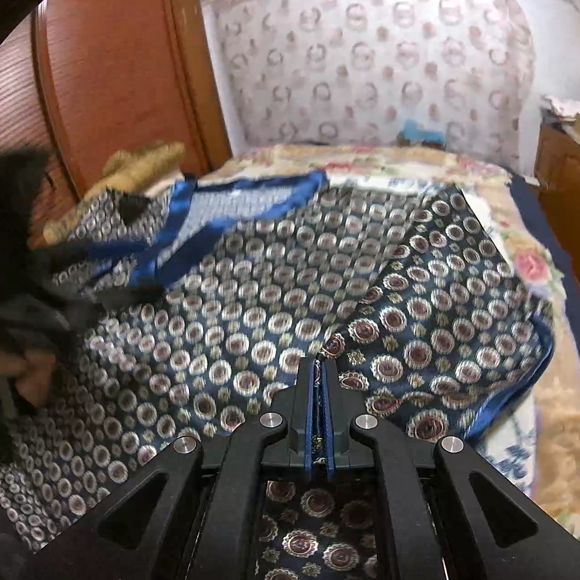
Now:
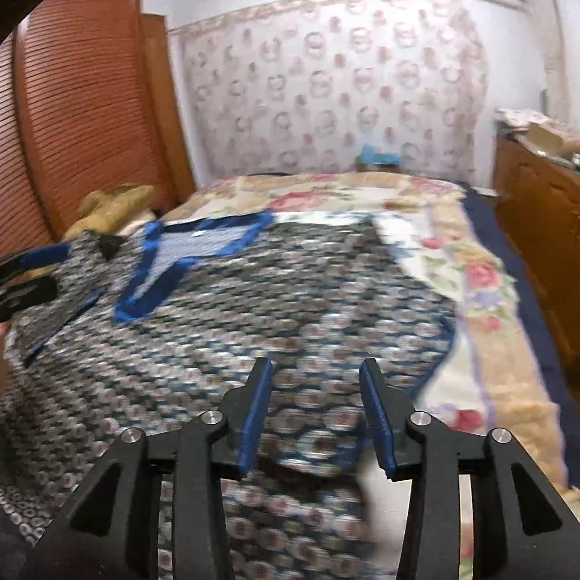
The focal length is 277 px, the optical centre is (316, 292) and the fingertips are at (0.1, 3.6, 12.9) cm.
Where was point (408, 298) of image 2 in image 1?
[496, 285]
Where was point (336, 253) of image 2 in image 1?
[404, 225]
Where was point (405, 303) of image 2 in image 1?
[493, 291]
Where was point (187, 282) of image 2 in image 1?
[220, 249]
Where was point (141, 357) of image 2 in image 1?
[156, 340]
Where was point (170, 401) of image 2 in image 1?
[190, 405]
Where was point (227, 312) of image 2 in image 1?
[270, 288]
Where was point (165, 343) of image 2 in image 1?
[187, 325]
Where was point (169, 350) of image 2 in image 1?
[192, 334]
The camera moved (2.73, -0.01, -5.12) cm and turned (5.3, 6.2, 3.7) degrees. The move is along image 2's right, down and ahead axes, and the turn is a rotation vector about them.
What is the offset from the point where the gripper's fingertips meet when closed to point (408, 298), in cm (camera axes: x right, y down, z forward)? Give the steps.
Match in image 1: (496, 285)
Lens distortion: too large to triangulate
Depth ≈ 23.3 cm
Right of the camera ≈ 8.0 cm
Down from the camera ≈ 0.5 cm
From the fingertips = (right, down, depth) - fingertips = (8.0, 0.5, 23.3) - (0.1, 3.6, 12.9) = (7.9, -3.1, 10.4) cm
Between the fingers? no
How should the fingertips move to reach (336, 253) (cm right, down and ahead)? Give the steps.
Match in image 1: (404, 225)
Lens distortion: too large to triangulate
Depth ≈ 29.7 cm
Right of the camera = (x - centre x) · depth / focal length = (336 - 316) · 29.7 / 277 = 2.1 cm
Down from the camera = (y - centre y) · depth / focal length = (253 - 292) · 29.7 / 277 = -4.2 cm
From the fingertips = (right, down, depth) - fingertips = (2.1, -4.2, 29.7) - (0.1, 3.6, 12.9) = (2.0, -7.8, 16.8) cm
Between the fingers? no
